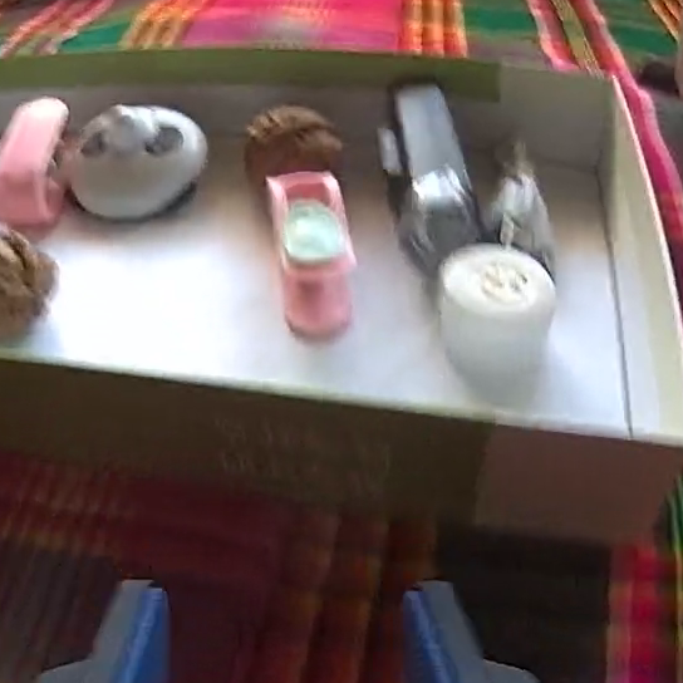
**Question:** Would a ruler show the white rounded gadget at (495, 295) as wider than 45 mm? Return JSON.
**Answer:** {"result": false}

**Question:** Q: distance between the pink clip at (306, 204) and the white rounded gadget at (495, 295) in mm? Return JSON.
**Answer:** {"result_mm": 54}

**Question:** Looking at this photo, what's the depth of the pink clip at (306, 204) in mm? Return JSON.
**Answer:** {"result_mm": 191}

